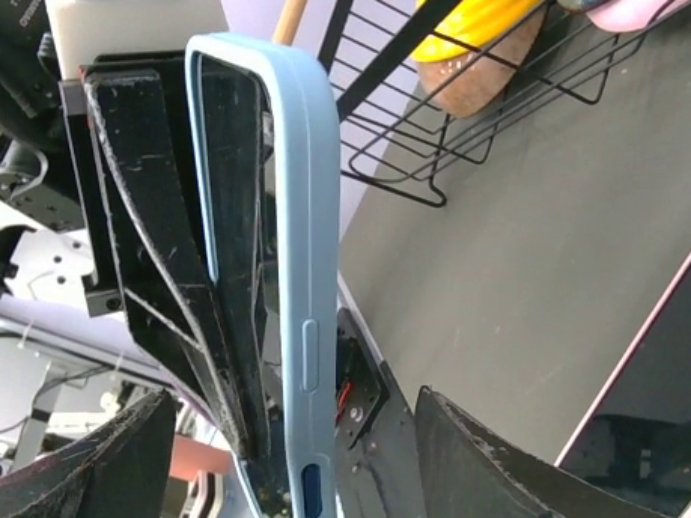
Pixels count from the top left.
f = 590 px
Operator: In which lateral direction, left or right, does the pink-rimmed phone @ (690, 414) sit relative to the gripper?
Robot: Right
Operator: Going 70 mm along the direction the fingers point: short of the pink-rimmed phone @ (690, 414) still?
Robot: No
Operator: if the hand moves 31 mm straight ahead, does it still fall short of the light blue case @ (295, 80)
Robot: No
